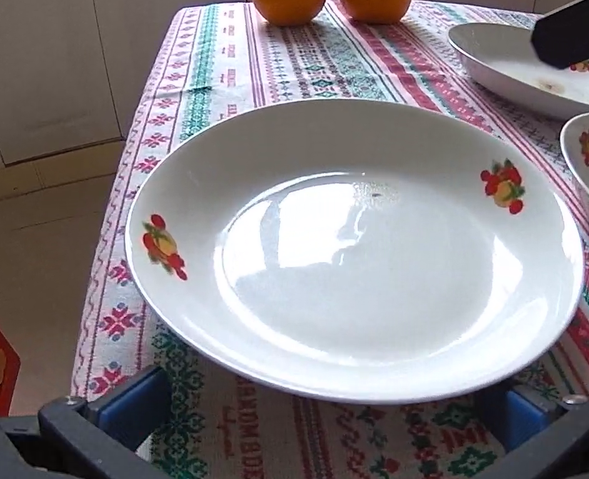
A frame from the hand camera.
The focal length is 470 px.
Can you measure the surface at column 474, row 209 to the surface at column 111, row 347? Use a full sentence.
The 3D distance between the surface at column 474, row 209 and the surface at column 111, row 347 comes to 17.8 cm.
Depth-wise, which is further back, the surface at column 488, row 117 or the surface at column 111, row 347? Use a full sentence.
Of the surface at column 488, row 117 and the surface at column 111, row 347, the more remote from the camera is the surface at column 488, row 117.
Depth of the surface at column 272, row 10 from the viewer? Use a full sentence.
The surface at column 272, row 10 sits 45.4 cm from the camera.
Please report the distance between the lens and the surface at column 269, row 77. Use a full sentence.
In camera coordinates, the surface at column 269, row 77 has a depth of 36.0 cm.
